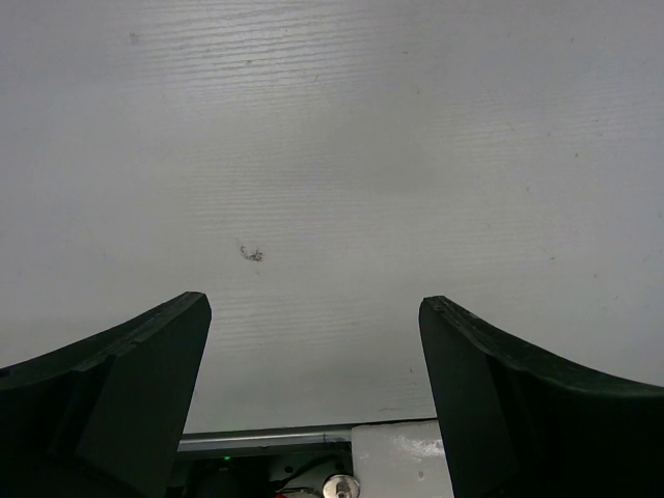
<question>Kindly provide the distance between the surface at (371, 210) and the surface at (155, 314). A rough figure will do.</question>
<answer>19 cm</answer>
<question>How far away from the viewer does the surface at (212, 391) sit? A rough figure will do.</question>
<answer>31 cm</answer>
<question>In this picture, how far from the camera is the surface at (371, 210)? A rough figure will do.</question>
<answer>28 cm</answer>
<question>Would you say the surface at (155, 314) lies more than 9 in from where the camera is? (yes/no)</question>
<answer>no</answer>
